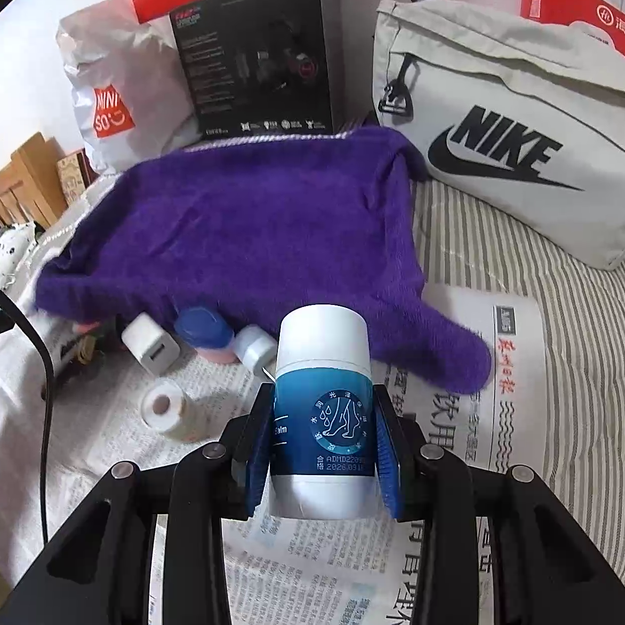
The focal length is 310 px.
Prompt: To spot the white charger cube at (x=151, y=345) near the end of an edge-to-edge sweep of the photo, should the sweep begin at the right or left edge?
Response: right

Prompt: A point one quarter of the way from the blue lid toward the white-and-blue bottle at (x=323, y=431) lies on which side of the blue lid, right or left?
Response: right

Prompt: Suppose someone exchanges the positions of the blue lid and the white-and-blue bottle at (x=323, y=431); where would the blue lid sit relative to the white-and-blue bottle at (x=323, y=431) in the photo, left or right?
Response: right

